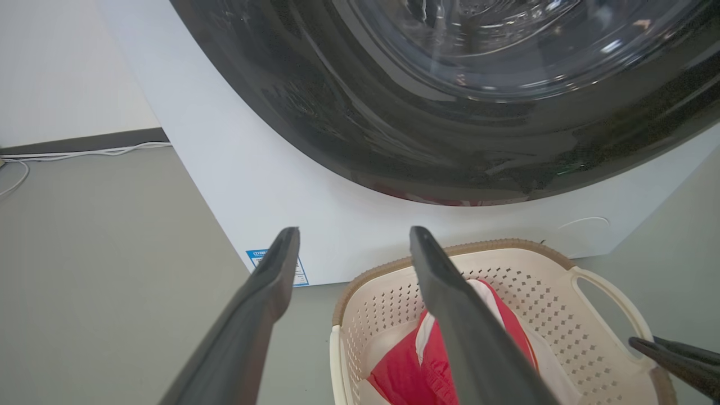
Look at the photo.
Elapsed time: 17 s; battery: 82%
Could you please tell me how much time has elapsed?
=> The elapsed time is 17 seconds.
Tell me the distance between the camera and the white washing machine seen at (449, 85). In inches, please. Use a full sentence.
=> The distance between the lens and the white washing machine seen at (449, 85) is 9.2 inches.
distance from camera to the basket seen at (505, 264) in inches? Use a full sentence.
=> Looking through the camera, the basket seen at (505, 264) is about 14.5 inches away.
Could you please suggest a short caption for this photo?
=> A gripper reaches over a laundry basket in front of a washing machine.
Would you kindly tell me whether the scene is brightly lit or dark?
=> Fairly bright, even lighting
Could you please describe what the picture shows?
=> Two dark gripper fingers are seen above a cream perforated basket holding red and white fabric, beside a white machine with a large, dark-rimmed round door.
